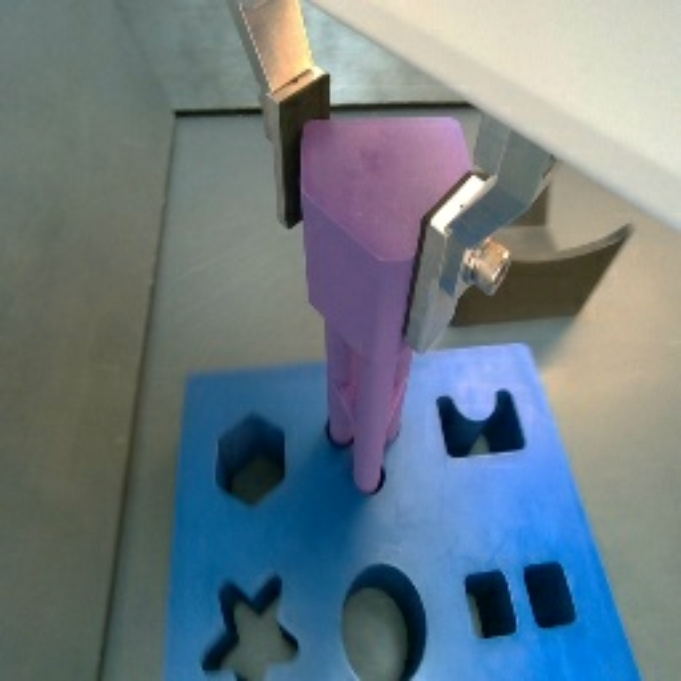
**Which is farther from the spot the photo was taken from, pixel [280, 355] or pixel [43, 554]? Answer in a sentence.**
It would be pixel [280, 355].

**Compute the depth of pixel [301, 365] in camera coordinates. Tell me briefly.**
Depth: 27.0 centimetres.

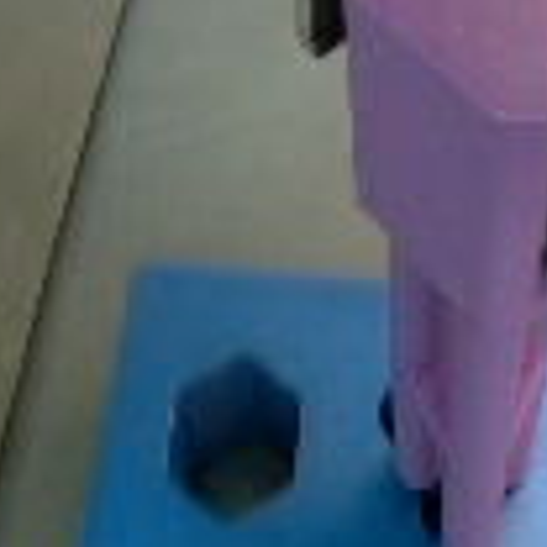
**Which is farther from the spot the photo was taken from, pixel [454, 486] or pixel [170, 365]? Answer in a sentence.**
It would be pixel [170, 365].

**Compute the depth of pixel [118, 265] in camera coordinates. Tell me briefly.**
Depth: 35.4 centimetres.

